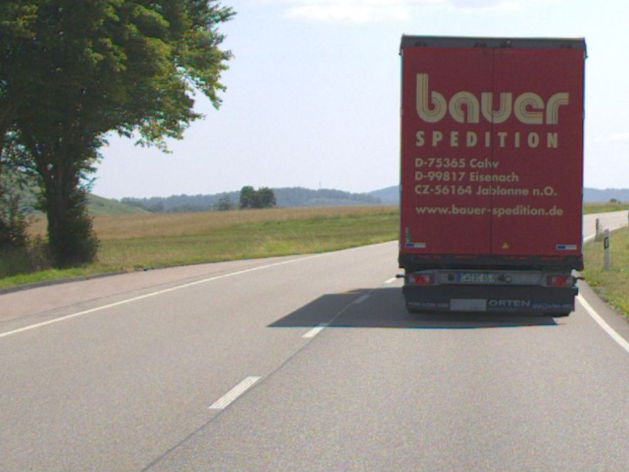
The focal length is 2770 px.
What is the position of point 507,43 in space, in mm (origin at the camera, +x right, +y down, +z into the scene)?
(2599, -2581, 37220)

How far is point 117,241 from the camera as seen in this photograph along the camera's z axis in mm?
72818

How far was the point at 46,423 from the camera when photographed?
19990 mm

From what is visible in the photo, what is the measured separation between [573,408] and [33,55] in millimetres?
48070

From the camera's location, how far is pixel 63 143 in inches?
2852

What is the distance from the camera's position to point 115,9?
215 ft

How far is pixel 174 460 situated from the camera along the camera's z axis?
673 inches

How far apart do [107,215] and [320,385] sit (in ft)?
161

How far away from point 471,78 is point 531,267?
7518 mm

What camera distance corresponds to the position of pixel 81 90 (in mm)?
67306

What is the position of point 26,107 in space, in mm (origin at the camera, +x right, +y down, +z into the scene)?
(-6922, -3084, 67023)

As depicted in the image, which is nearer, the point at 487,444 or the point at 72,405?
the point at 487,444

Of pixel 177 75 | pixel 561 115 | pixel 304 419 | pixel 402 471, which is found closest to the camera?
pixel 402 471

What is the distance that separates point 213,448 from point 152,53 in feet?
162

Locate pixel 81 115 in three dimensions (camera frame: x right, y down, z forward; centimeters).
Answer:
(-583, -298, 6961)

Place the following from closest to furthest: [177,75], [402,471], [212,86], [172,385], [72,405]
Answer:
1. [402,471]
2. [72,405]
3. [172,385]
4. [177,75]
5. [212,86]

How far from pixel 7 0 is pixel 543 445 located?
153 ft

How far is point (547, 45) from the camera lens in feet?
122

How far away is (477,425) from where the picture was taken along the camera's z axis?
789 inches

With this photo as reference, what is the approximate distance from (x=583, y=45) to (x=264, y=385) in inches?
562

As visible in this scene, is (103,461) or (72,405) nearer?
(103,461)

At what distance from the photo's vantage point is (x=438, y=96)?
37.4 metres
